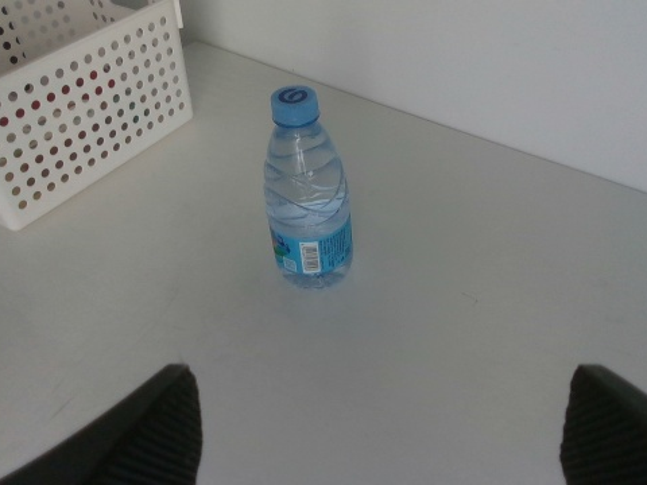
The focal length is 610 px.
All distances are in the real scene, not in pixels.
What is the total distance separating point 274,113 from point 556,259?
26.8cm

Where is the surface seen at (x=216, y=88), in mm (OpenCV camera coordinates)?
(-133, -192, 766)

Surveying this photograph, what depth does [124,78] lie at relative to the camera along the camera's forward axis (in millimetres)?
605

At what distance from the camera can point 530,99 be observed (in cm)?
58.3

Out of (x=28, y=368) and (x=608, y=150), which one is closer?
(x=28, y=368)

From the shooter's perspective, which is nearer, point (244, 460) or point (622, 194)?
point (244, 460)

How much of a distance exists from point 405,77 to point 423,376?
0.365m

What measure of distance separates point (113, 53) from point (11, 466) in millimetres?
370

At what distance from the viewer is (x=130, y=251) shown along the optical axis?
1.791ft

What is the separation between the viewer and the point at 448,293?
1.594 ft

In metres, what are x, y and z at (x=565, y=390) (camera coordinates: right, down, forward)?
(0.165, 0.101, 0.412)

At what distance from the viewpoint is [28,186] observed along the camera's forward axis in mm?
560

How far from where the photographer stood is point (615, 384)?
0.103 meters

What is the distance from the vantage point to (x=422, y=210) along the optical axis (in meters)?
0.564

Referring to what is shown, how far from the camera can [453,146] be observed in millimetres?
643

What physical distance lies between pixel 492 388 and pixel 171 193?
36.0cm

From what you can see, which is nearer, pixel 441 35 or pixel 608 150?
pixel 608 150

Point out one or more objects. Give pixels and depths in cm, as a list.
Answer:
- dustbin (55,121): 55.5 cm
- bottle (309,189): 43.3 cm
